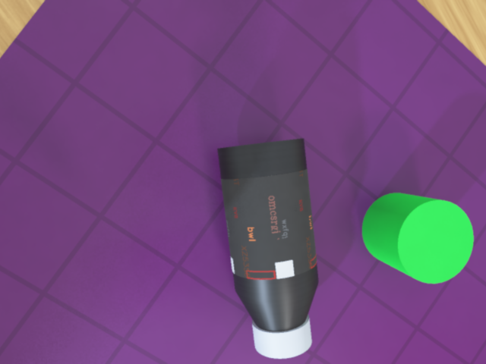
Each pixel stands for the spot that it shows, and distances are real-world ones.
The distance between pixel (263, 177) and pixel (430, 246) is 9.6 centimeters.
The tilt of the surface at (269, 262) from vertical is 73 degrees.
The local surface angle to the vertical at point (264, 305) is 52 degrees.
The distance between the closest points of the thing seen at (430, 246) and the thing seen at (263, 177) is 3.9 centimeters.
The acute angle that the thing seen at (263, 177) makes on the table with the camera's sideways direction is 83 degrees.
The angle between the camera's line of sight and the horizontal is 80 degrees.
